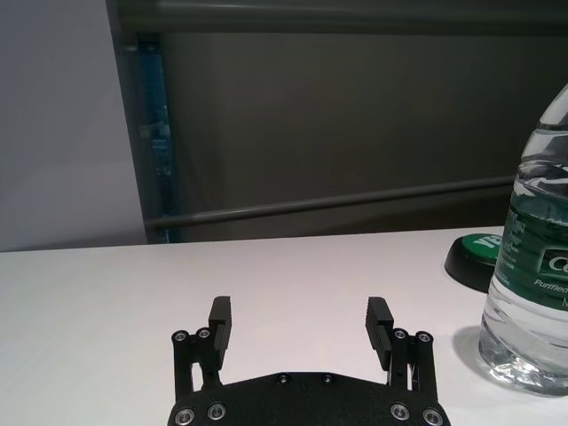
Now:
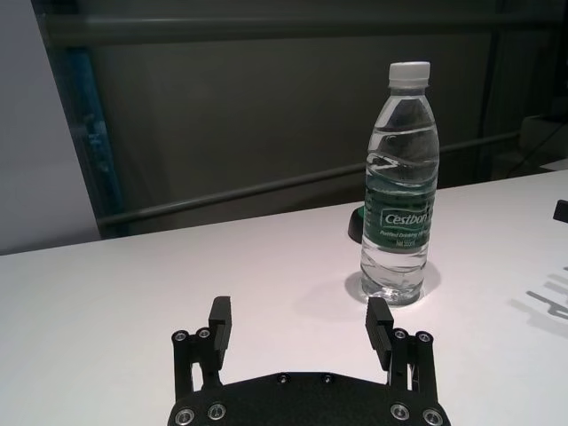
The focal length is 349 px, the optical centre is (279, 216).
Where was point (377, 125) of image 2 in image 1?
[545, 121]
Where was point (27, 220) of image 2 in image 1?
[73, 215]
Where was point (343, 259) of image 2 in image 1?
[443, 305]
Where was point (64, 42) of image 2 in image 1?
[134, 27]
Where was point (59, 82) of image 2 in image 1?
[122, 67]
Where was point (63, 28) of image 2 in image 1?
[134, 13]
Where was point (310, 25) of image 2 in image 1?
[402, 20]
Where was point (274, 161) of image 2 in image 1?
[341, 175]
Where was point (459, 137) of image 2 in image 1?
hidden
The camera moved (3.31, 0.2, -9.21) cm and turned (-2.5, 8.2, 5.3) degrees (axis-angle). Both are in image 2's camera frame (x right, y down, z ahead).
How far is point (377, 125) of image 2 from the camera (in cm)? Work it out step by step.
Same point in image 1: (545, 121)
Lens distortion: small
Corrected for the turn = (545, 121) rotated by (2.5, -8.2, -5.3) degrees = (467, 93)
Parallax in x = 467 - 377 = 90 px
Pixels from centre = 467 - 279 = 188 px
Depth = (focal length · move right - pixels from centre · move ahead) / parallax = (349 · 3.31 - 188 · (-9.21)) / 90 = (1155.19 - (-1731.48)) / 90 = 2886.67 / 90 = 32.1 cm
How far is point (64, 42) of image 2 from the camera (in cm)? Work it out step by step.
Same point in image 1: (134, 27)
Lens distortion: small
Corrected for the turn = (134, 27) rotated by (2.5, -8.2, -5.3) degrees = (46, 9)
Parallax in y = 9 - 42 = -33 px
Pixels from centre = 9 - 216 = -207 px
Depth = (focal length · move down - pixels from centre · move ahead) / parallax = (349 · 0.2 - (-207) · (-9.21)) / (-33) = (69.8 - 1906.47) / (-33) = -1836.67 / (-33) = 55.7 cm
